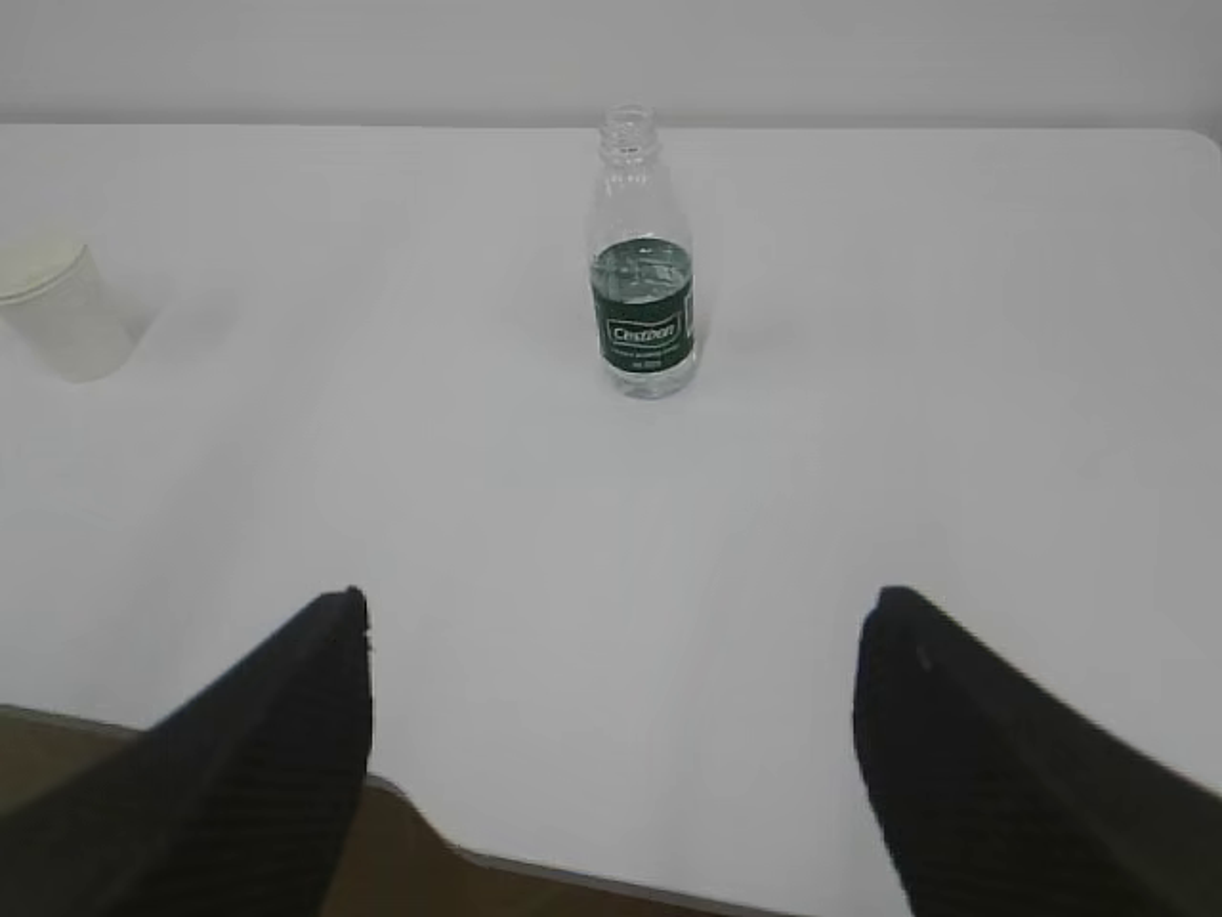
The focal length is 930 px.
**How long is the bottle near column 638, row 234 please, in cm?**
17.3

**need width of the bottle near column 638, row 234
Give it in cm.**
5.5

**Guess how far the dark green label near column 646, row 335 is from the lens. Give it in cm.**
52.9

